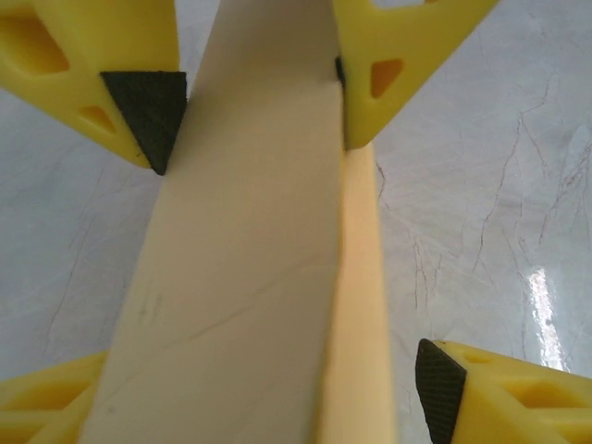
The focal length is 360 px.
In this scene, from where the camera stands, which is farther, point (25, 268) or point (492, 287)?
point (25, 268)

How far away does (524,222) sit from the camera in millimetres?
169

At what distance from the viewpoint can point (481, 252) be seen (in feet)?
0.54

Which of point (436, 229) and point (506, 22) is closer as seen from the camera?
point (436, 229)

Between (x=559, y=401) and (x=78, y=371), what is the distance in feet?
0.30

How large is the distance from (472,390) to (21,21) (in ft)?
0.33

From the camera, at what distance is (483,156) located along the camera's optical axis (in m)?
0.19

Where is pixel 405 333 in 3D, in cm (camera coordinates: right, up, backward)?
(4.8, -4.6, -15.0)

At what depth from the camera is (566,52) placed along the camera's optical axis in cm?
22.5

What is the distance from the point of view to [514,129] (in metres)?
0.20

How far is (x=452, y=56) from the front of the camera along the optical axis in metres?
0.23

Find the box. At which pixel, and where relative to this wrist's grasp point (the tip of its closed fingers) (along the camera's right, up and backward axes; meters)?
(250,278), offset (-0.007, 0.027, 0.039)

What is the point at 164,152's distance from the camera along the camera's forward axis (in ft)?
0.24

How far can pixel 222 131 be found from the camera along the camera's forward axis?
0.07m

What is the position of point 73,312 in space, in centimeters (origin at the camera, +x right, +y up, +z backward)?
(-10.4, -4.3, -17.3)

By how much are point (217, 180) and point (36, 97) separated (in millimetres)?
35

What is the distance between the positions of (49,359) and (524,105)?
27.9 cm

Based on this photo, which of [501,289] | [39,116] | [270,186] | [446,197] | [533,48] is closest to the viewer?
[270,186]
